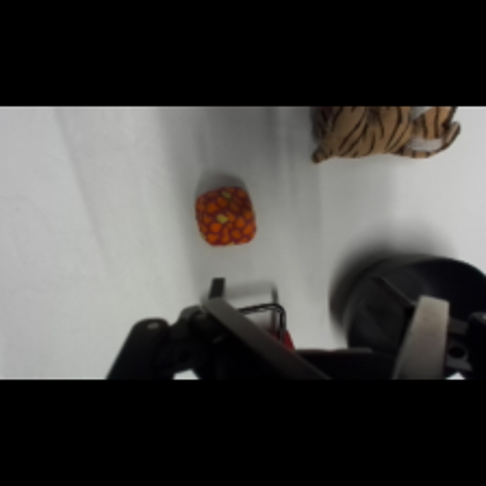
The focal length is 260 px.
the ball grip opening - 6.0 cm.
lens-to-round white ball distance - Not visible.
